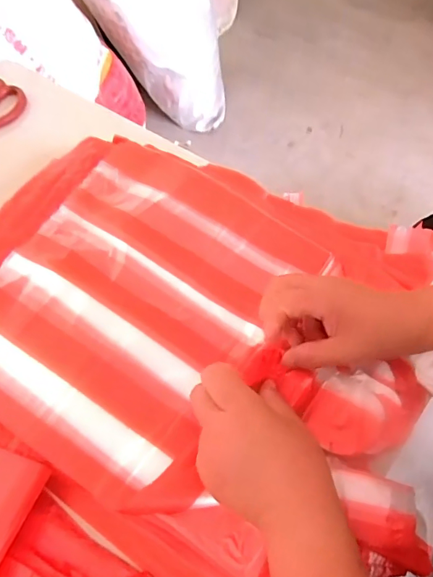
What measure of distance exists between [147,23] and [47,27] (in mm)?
263

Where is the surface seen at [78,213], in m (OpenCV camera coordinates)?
(-0.137, -0.068, 0.491)

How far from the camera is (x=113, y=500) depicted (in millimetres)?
327

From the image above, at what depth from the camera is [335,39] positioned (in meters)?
1.50

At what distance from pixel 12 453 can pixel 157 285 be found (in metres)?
0.20

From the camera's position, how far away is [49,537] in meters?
0.36

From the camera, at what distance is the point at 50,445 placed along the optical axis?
1.173 feet

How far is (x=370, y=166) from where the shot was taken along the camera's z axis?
1.15 metres

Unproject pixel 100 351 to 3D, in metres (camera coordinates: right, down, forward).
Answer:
(-0.101, 0.063, 0.400)

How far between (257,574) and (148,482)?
0.11m

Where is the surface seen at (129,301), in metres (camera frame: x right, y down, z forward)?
(-0.078, 0.019, 0.425)

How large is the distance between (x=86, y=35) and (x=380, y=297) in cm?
95.7

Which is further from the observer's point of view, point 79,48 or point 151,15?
point 151,15

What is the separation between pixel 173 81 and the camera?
4.085 ft

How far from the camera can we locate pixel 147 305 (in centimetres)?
42.2

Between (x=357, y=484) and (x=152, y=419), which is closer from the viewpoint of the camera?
(x=357, y=484)

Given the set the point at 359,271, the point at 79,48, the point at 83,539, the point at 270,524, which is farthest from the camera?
the point at 79,48

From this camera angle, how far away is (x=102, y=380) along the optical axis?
386mm

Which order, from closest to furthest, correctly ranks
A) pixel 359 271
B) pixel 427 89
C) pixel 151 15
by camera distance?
pixel 359 271
pixel 151 15
pixel 427 89

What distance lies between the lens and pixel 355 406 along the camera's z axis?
1.137ft

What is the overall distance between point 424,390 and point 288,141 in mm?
1039

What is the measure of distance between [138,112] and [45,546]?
1037mm
